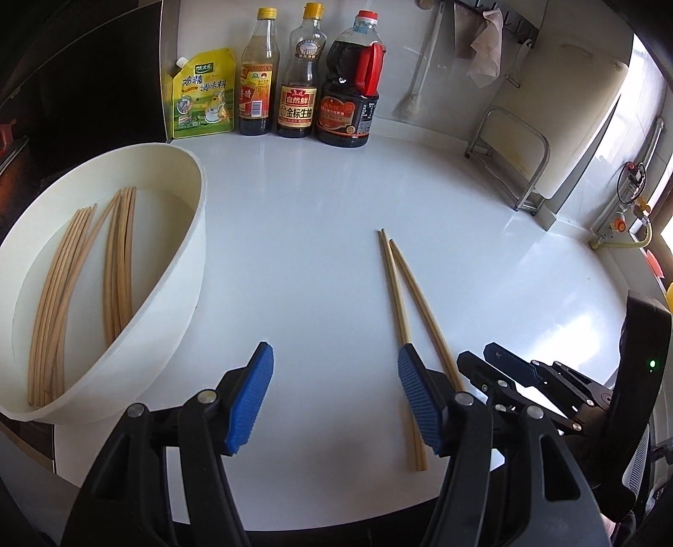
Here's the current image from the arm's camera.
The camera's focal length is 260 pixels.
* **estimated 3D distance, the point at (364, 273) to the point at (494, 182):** 45.6 cm
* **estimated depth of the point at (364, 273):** 24.0 cm
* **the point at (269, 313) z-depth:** 19.9 cm
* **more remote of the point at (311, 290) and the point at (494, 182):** the point at (494, 182)
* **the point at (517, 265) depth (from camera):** 30.1 cm
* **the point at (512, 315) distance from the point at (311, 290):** 22.8 cm
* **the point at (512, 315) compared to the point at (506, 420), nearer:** the point at (506, 420)
